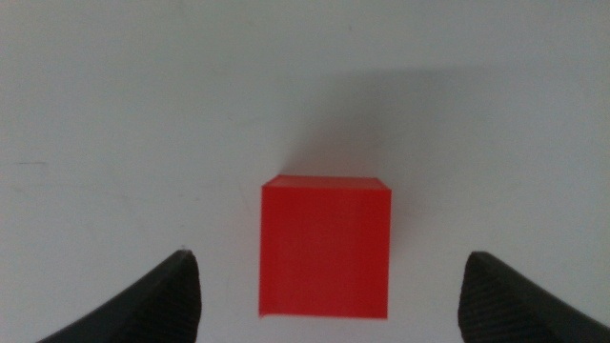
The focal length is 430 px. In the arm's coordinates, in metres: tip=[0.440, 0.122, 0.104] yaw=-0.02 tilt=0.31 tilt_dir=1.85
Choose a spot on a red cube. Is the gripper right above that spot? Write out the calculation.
Red cube: pixel (325, 215)
Where the gripper would land: (333, 246)
Error right in the image: about -0.003 m
Error up in the image: about 0.012 m
Image right, in the arm's axes = (cos(yaw), sin(yaw)) = (cos(-0.02), sin(-0.02)) = (1.000, -0.020)
Image up, in the arm's axes = (-sin(yaw), cos(yaw)) = (0.020, 1.000)
Move = error right * image right + error up * image up = -0.003 * (1.000, -0.020) + 0.012 * (0.020, 1.000) = (-0.003, 0.012) m
Goal = tip + move = (0.440, 0.122) + (-0.003, 0.012) = (0.437, 0.134) m
Distance to move = sqrt((-0.003)^2 + 0.012^2) = 0.012 m
Lined up (within 0.02 m)? 0.012 < 0.02, so yes
